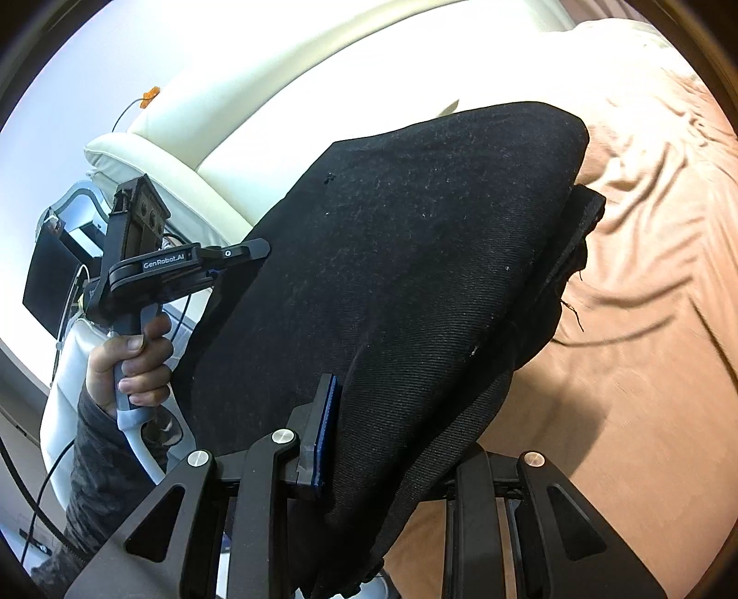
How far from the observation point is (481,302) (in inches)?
3.04

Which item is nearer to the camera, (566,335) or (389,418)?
(389,418)

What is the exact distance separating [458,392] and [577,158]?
0.100m

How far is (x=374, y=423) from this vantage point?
0.261ft

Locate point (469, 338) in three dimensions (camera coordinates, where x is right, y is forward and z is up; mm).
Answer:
(29, 76, -8)

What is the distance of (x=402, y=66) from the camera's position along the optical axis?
0.462m

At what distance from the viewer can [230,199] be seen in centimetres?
48.3

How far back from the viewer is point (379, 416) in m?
0.079

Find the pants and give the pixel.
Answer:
(406, 257)

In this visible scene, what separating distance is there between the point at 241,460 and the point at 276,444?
0.041ft

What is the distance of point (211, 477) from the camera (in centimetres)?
6.5

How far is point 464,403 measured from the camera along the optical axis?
78mm

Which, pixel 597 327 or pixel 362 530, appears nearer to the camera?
pixel 362 530

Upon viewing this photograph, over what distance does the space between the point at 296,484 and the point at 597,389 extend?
267 mm

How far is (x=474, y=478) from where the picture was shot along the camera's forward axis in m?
0.062

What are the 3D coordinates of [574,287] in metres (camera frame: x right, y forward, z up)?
(0.189, 0.213, 0.019)

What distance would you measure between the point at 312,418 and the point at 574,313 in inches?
9.66

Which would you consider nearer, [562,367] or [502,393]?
[502,393]

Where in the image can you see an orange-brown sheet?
(646,322)
